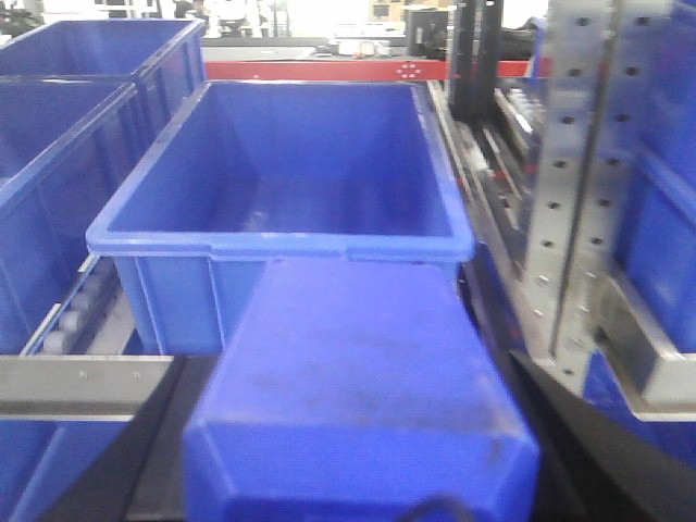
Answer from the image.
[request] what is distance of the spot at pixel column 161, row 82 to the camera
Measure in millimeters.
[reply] about 940 millimeters
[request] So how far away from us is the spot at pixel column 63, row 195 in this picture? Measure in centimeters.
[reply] about 68 centimeters
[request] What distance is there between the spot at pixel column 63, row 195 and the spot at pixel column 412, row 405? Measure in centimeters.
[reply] about 71 centimeters
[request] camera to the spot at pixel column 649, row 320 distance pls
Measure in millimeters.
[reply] about 589 millimeters
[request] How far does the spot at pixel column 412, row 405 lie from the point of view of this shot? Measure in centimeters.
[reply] about 7 centimeters
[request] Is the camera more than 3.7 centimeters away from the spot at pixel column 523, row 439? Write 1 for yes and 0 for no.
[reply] 1
